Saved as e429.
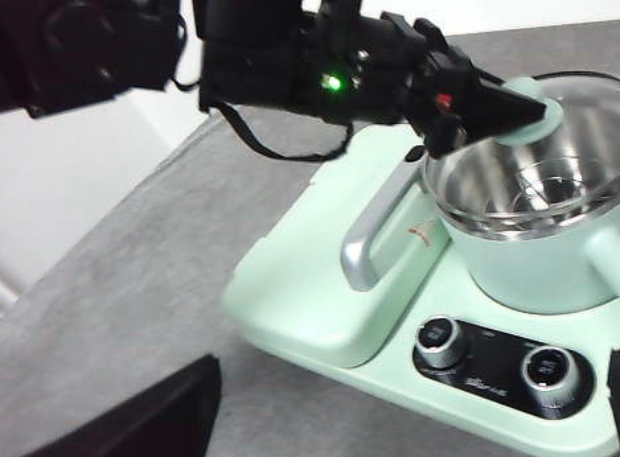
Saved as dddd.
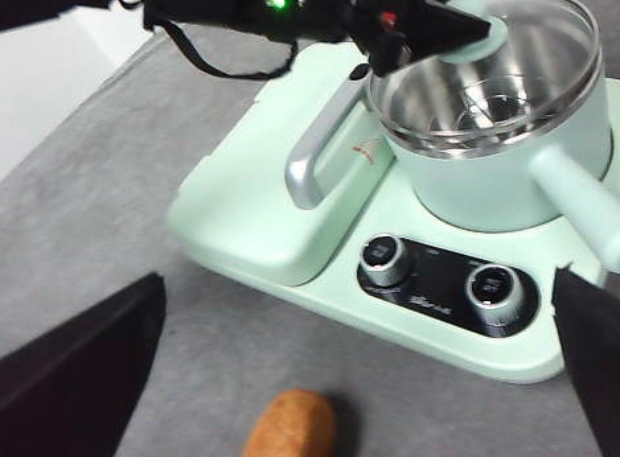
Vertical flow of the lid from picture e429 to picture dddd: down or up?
up
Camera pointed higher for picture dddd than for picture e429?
no
